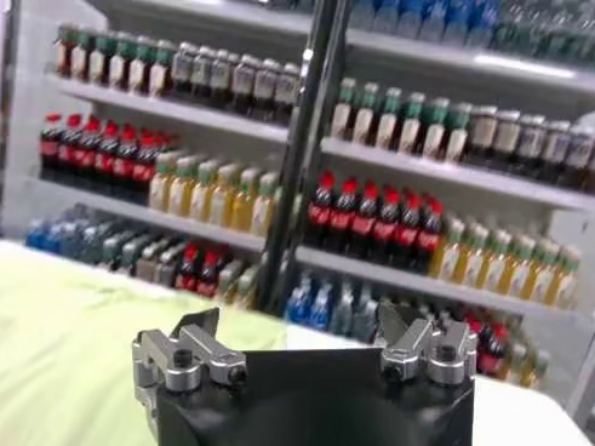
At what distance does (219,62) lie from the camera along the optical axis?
3.290 ft

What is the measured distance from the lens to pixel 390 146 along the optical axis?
0.996 meters

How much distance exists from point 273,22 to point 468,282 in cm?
77.3

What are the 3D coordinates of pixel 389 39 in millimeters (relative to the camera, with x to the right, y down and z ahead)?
(214, -428, 941)

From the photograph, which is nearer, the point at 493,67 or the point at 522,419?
the point at 522,419

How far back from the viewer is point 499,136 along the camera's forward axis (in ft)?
3.197

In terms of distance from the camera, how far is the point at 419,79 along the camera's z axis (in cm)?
107.6

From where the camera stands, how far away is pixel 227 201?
3.215 feet

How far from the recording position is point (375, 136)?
3.275ft

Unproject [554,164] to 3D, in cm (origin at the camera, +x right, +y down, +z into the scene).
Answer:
(62.7, -14.3, 98.4)

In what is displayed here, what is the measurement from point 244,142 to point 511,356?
87.0 cm

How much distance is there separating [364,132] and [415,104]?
0.439 ft

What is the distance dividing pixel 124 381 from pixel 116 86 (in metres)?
0.936

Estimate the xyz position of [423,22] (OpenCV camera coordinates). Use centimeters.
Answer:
(29.6, -47.1, 94.8)

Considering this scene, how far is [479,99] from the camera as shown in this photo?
1.095m

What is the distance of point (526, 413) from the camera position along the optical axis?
1.242ft

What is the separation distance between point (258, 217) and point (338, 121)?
0.301m

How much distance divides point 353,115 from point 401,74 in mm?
212

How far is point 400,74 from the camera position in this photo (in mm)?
1069
